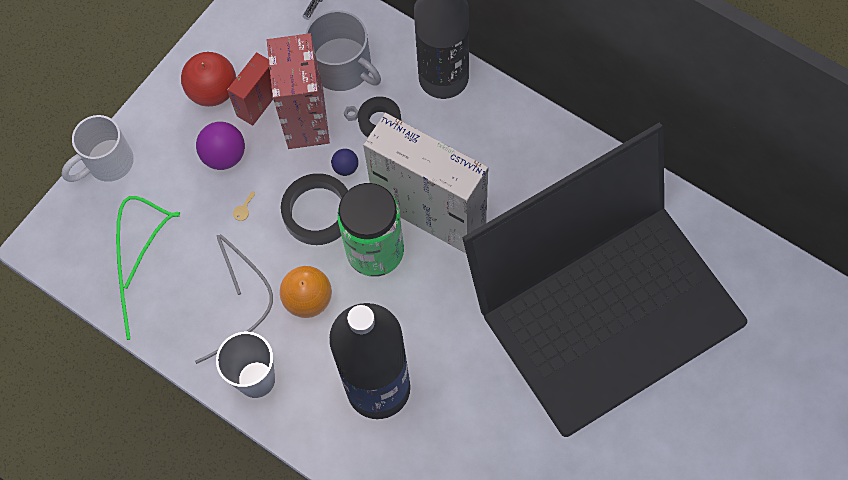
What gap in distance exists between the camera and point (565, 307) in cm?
175.4

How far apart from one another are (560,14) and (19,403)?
1510 mm

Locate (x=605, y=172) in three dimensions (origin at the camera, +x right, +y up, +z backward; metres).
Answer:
(0.238, 0.088, -1.660)

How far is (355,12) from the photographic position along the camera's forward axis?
6.408 ft

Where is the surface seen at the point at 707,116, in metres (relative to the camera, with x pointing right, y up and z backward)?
(0.414, 0.180, -1.850)

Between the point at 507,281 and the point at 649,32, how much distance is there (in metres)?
0.400

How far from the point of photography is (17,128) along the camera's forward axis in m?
2.938

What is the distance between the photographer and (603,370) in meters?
1.721

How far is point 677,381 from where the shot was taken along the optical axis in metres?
1.725

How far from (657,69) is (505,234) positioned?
382 millimetres

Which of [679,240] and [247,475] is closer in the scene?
[679,240]

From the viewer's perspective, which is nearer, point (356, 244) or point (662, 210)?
point (356, 244)

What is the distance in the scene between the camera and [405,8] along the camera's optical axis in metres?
2.167

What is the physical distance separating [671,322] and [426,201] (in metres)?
0.377

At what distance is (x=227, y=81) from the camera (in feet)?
6.075

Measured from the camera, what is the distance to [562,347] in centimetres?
173.4
